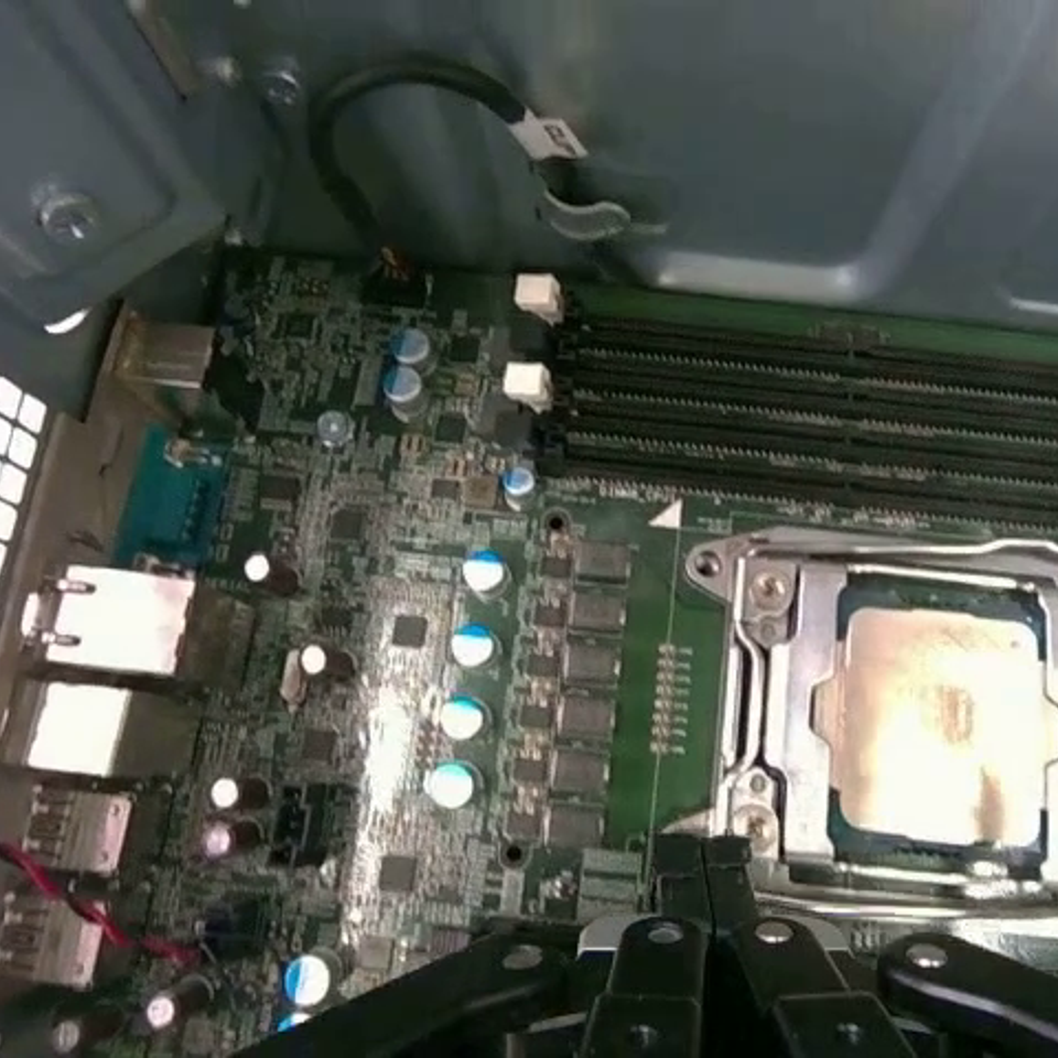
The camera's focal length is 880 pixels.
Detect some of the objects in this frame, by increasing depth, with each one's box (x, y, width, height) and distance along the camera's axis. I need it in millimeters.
black cable: [309, 53, 220, 192]; 141 mm
metal ethernet port: [24, 564, 229, 124]; 146 mm
silver blue capacitor: [282, 948, 62, 59]; 152 mm
silver blue capacitor: [423, 760, 55, 51]; 161 mm
silver blue capacitor: [439, 692, 48, 51]; 164 mm
silver blue capacitor: [450, 624, 48, 46]; 167 mm
silver blue capacitor: [461, 549, 50, 51]; 171 mm
silver blue capacitor: [500, 465, 38, 46]; 176 mm
silver blue capacitor: [381, 364, 49, 59]; 181 mm
silver blue capacitor: [390, 326, 46, 49]; 183 mm

